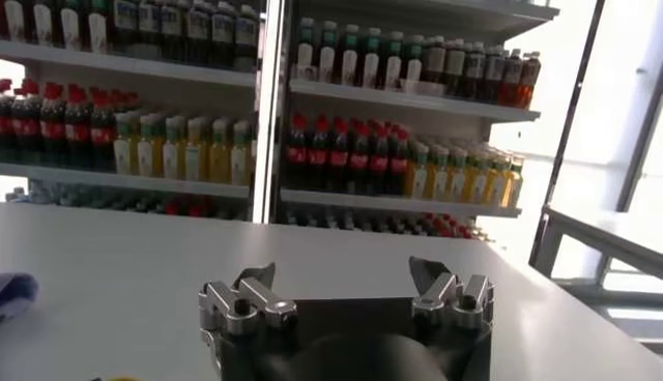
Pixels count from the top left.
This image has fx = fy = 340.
> How far from the camera would you say the spot at pixel [28, 341] is?
[1] 29.4 centimeters
[2] 13.9 centimeters
[1] 29.4 centimeters
> Where along the depth axis is the spot at pixel [314, 143], counting from the camera?
[1] 114.9 centimeters
[2] 40.9 centimeters
[3] 68.6 centimeters
[4] 192.4 centimeters
[1] 114.9 centimeters
> Pick the nearer of the spot at pixel [252, 214] and the spot at pixel [380, 244].
[1] the spot at pixel [252, 214]
[2] the spot at pixel [380, 244]
[2] the spot at pixel [380, 244]
